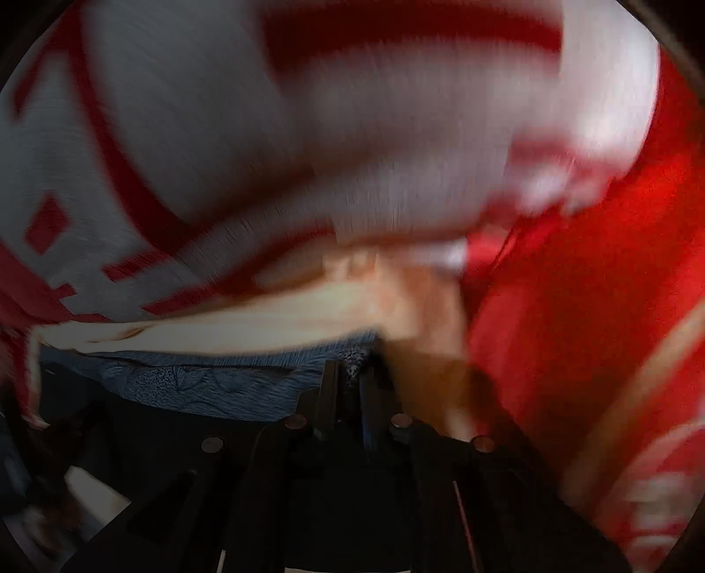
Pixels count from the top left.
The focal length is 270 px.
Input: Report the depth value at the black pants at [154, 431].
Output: 157 mm
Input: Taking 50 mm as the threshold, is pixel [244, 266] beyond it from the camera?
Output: yes
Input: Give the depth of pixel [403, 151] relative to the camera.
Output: 73 mm
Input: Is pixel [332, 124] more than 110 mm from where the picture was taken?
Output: no
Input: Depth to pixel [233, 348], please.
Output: 158 mm
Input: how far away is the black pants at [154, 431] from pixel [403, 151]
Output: 242 mm
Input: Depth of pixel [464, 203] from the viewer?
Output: 92 mm
